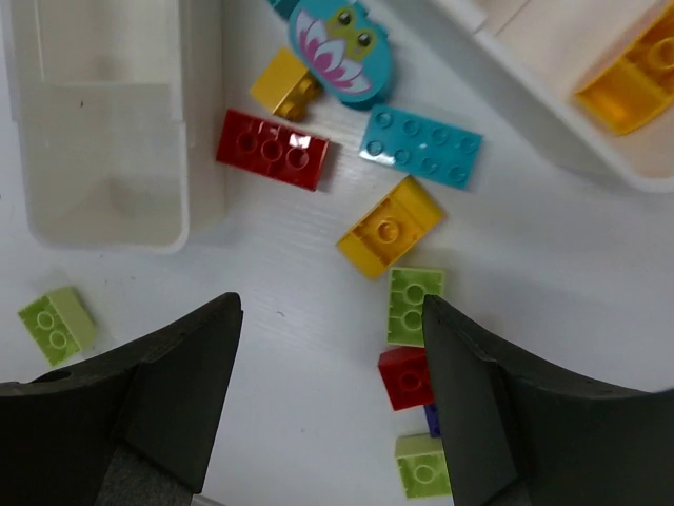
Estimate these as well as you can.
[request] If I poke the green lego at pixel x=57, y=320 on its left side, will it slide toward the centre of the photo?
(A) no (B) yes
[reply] B
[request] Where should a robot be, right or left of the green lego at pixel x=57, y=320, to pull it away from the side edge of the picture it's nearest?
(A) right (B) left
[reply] A
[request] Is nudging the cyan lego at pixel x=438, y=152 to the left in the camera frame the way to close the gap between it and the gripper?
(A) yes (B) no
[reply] A
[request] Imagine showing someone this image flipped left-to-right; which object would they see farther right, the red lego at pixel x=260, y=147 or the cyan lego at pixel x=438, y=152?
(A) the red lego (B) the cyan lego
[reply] A
